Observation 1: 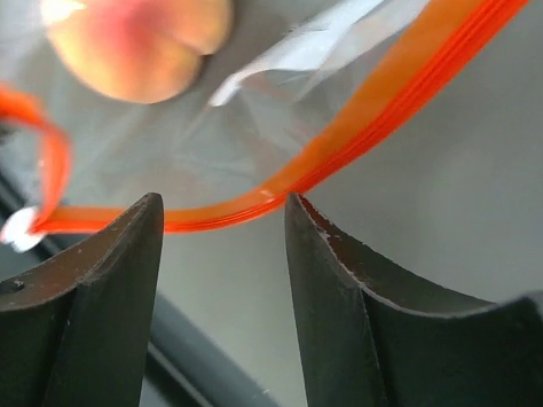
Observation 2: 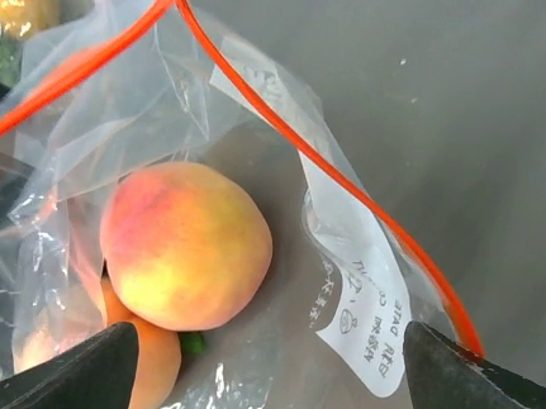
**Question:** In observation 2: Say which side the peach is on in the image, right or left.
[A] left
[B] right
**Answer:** A

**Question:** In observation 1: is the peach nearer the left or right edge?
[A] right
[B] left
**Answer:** B

